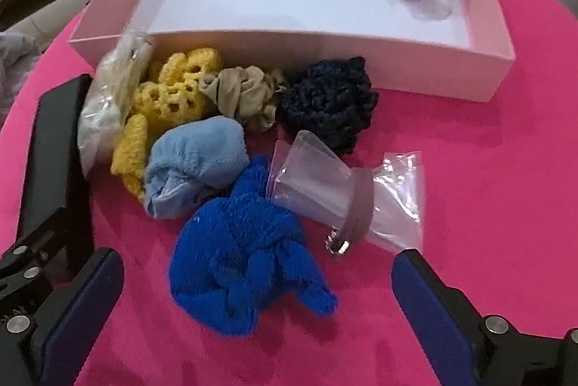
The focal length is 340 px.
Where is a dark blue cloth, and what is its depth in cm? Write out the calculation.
Location: (249, 261)
Opposite edges: (170, 294), (303, 230)
Size in pixels = √((303 - 170)² + (294 - 230)²) = 148 px
Real size ≈ 6.4 cm
Depth = focal length · real size / size in pixels = 340 · 6.4 / 148 = 14.7 cm
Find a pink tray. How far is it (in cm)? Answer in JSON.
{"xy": [288, 54], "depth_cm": 18.7}
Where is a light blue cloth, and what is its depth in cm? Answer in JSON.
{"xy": [199, 166], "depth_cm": 16.1}
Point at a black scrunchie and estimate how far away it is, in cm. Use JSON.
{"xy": [329, 99], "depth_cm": 16.9}
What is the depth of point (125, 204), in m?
0.203
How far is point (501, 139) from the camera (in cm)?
17.2
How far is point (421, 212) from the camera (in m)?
0.150
